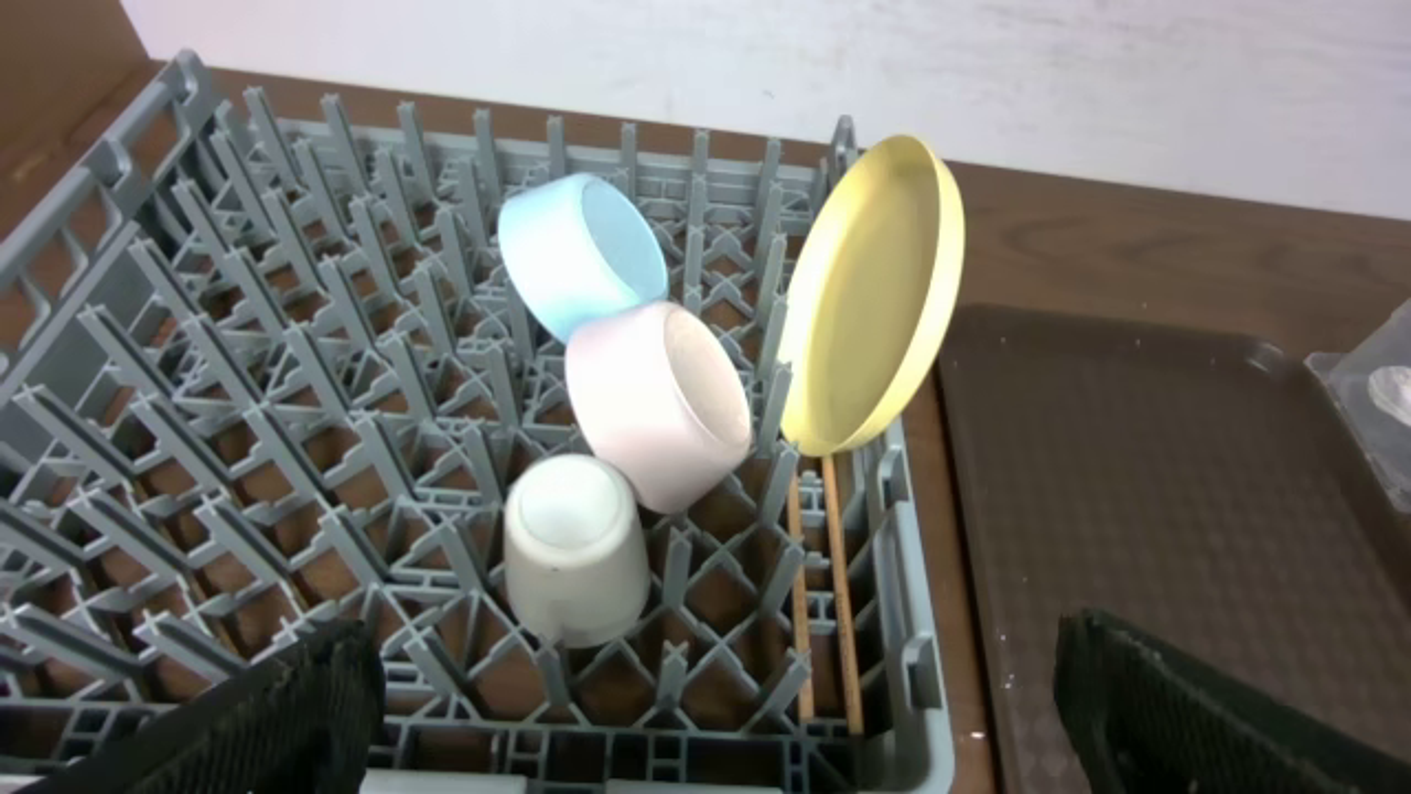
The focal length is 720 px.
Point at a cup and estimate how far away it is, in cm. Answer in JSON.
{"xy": [658, 400], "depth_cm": 34.9}
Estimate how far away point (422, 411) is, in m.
0.439
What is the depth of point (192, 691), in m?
0.358
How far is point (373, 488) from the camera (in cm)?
43.0
